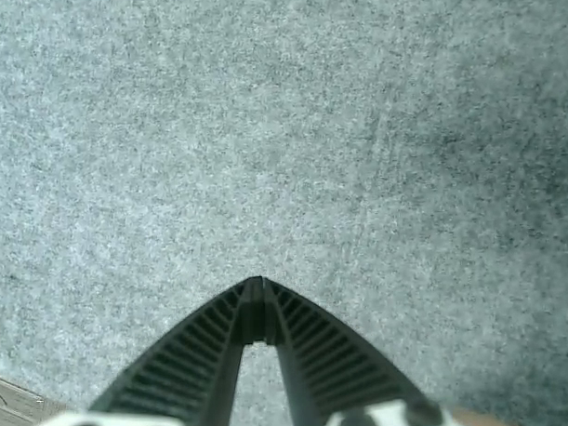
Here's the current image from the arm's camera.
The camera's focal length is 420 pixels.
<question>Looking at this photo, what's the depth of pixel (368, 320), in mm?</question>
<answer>It's roughly 252 mm from the lens.</answer>
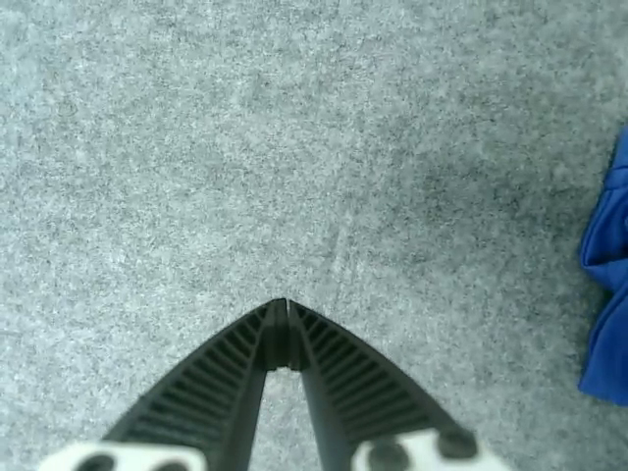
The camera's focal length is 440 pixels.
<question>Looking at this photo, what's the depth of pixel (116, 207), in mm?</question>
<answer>It's roughly 229 mm from the lens.</answer>
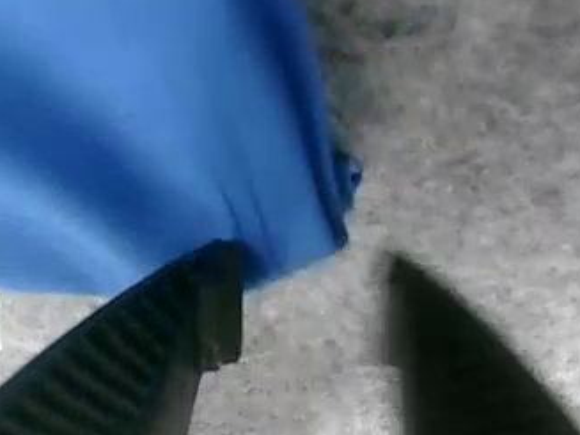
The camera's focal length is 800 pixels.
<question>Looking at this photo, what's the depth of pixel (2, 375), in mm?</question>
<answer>It's roughly 227 mm from the lens.</answer>
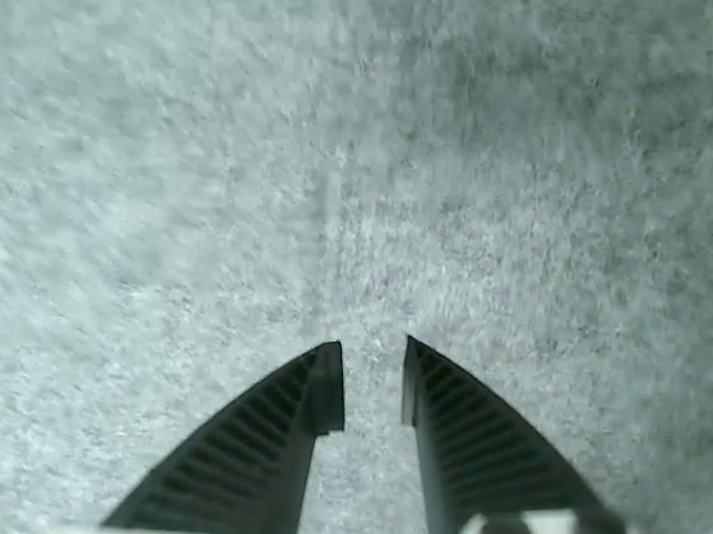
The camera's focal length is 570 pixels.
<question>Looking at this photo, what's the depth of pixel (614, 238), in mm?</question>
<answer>It's roughly 192 mm from the lens.</answer>
